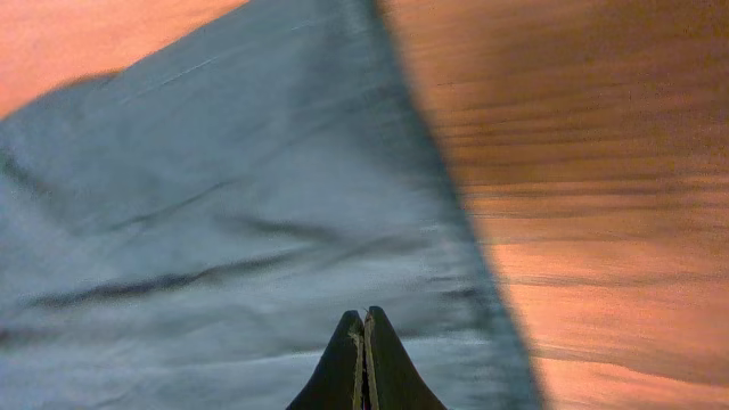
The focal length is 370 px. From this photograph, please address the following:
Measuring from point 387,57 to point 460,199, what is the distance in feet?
0.224

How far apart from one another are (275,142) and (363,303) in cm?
8.5

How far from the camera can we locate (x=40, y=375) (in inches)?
8.82

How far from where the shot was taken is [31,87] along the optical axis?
21.5cm

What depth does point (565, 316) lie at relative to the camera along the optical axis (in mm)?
145

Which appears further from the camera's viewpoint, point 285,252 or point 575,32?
point 285,252

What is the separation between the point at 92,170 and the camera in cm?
20.5

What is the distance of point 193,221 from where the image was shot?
0.620ft

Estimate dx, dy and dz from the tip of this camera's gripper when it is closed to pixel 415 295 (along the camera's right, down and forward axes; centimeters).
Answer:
(2.4, 0.5, 6.6)

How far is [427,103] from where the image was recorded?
0.155m

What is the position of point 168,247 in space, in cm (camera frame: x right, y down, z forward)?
(-10.2, 2.3, 19.4)

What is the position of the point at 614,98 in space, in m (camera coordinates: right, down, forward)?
(0.095, -0.039, 0.137)

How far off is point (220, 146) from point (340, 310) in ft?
0.324

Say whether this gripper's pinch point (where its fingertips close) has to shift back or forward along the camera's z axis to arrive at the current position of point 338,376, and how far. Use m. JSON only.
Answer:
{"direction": "back", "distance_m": 0.033}

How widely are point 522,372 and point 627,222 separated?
0.072 meters

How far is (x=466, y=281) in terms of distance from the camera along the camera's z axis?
155 mm

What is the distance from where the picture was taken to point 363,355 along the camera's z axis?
0.240 feet

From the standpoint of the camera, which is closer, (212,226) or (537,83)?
(537,83)

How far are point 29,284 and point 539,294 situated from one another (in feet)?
0.930

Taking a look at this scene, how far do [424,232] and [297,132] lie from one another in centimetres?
7.3

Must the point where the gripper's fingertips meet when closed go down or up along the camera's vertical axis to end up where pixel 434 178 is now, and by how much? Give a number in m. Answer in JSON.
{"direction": "up", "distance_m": 0.045}

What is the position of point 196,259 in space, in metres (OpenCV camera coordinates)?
(-0.085, 0.029, 0.190)

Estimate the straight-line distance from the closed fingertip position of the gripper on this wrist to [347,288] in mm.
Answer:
74

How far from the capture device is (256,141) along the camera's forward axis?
177mm
